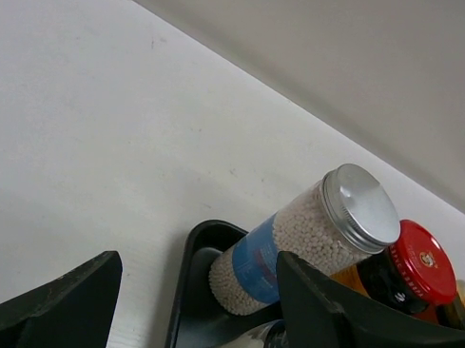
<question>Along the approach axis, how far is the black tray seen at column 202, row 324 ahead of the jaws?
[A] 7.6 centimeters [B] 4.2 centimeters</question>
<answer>B</answer>
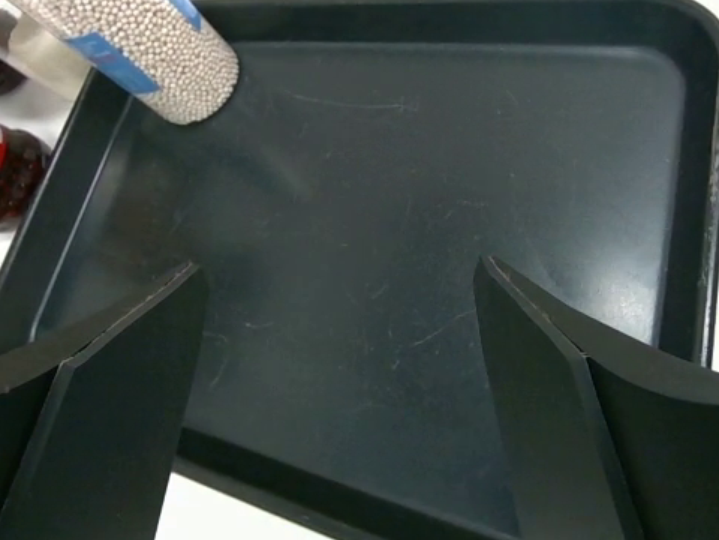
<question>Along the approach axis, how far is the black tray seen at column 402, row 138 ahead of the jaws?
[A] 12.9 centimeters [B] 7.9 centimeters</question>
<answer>A</answer>
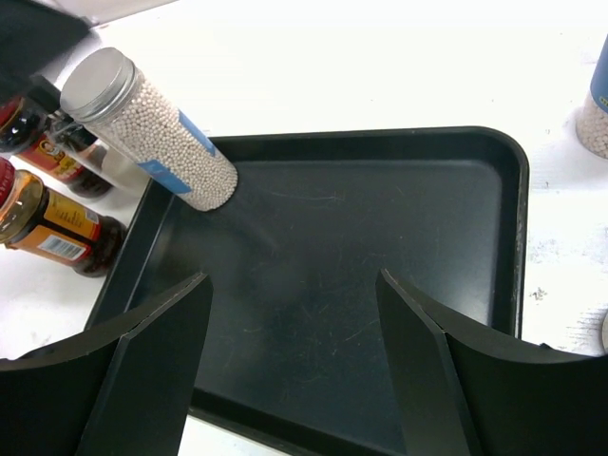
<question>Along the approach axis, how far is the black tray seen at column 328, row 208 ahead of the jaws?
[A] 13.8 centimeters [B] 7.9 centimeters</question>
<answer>A</answer>
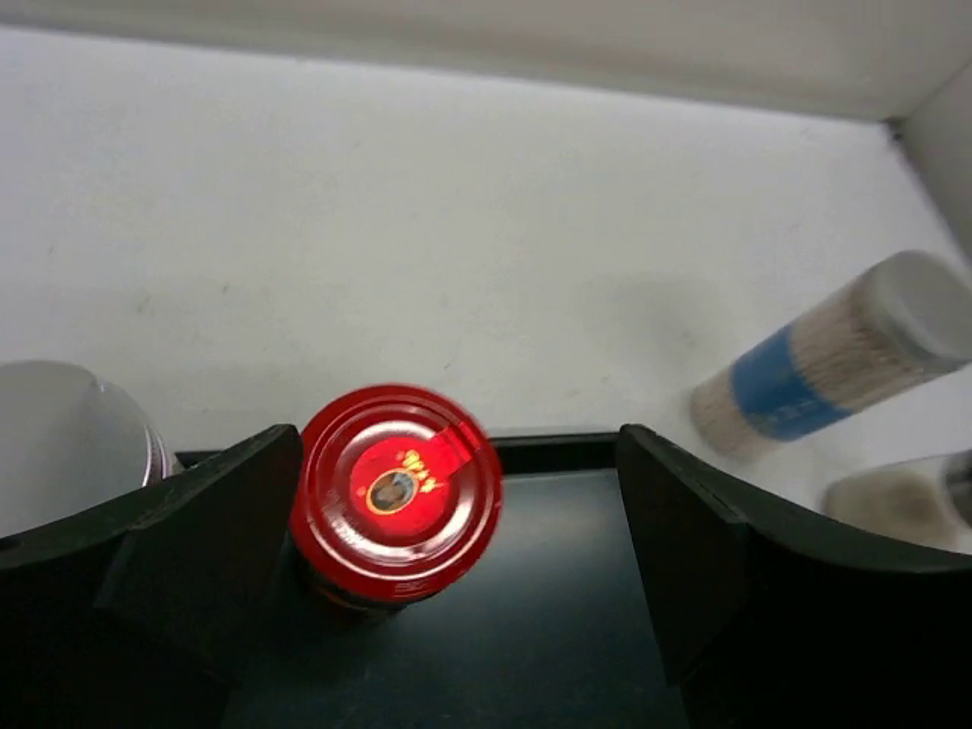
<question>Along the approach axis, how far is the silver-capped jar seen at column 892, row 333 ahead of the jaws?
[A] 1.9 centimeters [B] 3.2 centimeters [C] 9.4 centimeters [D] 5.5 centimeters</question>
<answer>C</answer>
